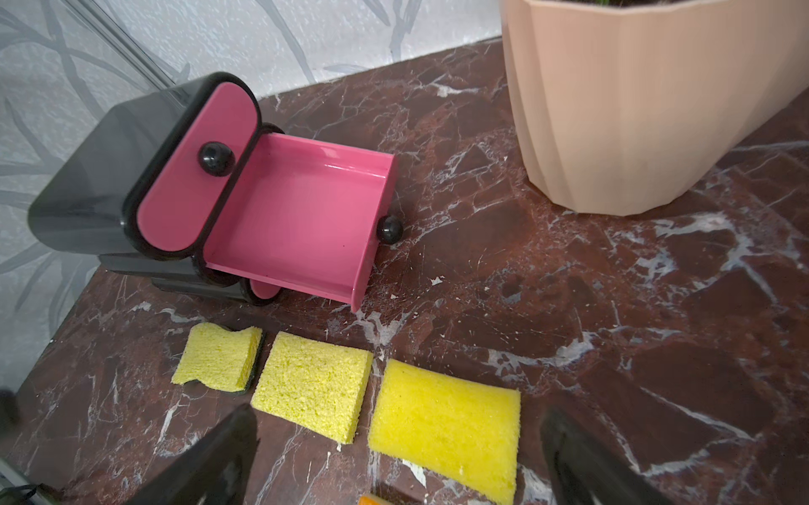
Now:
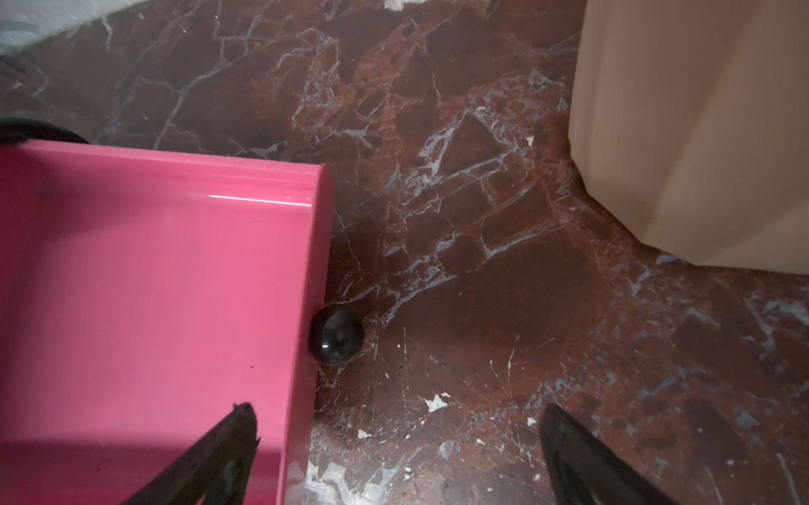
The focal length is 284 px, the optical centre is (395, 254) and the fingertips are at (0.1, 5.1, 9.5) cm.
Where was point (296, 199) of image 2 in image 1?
[379, 173]
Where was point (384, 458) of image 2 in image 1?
[403, 308]
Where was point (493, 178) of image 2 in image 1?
[483, 175]
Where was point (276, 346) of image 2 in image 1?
[357, 239]
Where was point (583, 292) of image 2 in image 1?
[522, 228]
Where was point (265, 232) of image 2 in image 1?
[360, 188]
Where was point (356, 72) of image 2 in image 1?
[417, 125]
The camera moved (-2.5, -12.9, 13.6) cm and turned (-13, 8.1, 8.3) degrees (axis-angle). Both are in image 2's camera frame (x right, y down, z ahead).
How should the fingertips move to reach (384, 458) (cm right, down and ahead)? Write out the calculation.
In image 1: (403, 308)
Lens distortion: small
Without the rotation = (403, 308) rotated by (13, -8.1, -8.3) degrees = (366, 244)
Shift in y = 244 - 458 = -214 px
Pixels from centre = 244 - 254 = -10 px
Depth = (focal length * move down - pixels from centre * move ahead) / shift = (284 * (-12.9) - (-10) * 13.6) / (-214) = (-3663.6 - (-136)) / (-214) = -3527.6 / (-214) = 16.5 cm
Right of the camera: about -0.6 cm
Down from the camera: about 11.1 cm
From the fingertips = (right, down, depth) - fingertips = (-0.6, 11.1, 16.5) - (0.1, 5.1, 9.5) = (-0.7, 6.0, 7.0) cm
Between the fingers? no
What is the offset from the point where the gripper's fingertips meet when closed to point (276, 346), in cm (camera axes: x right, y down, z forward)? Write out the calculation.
In image 1: (357, 239)
Lens distortion: small
Without the rotation = (357, 239) rotated by (13, -8.1, -8.3) degrees = (306, 180)
Shift in y = 180 - 346 = -166 px
Pixels from centre = 180 - 254 = -74 px
Depth = (focal length * move down - pixels from centre * move ahead) / shift = (284 * (-12.9) - (-74) * 13.6) / (-166) = (-3663.6 - (-1006.4)) / (-166) = -2657.2 / (-166) = 16.0 cm
Right of the camera: about -6.7 cm
Down from the camera: about 4.8 cm
From the fingertips = (right, down, depth) - fingertips = (-6.7, 4.8, 16.0) - (0.1, 5.1, 9.5) = (-6.8, -0.3, 6.5) cm
Between the fingers? no
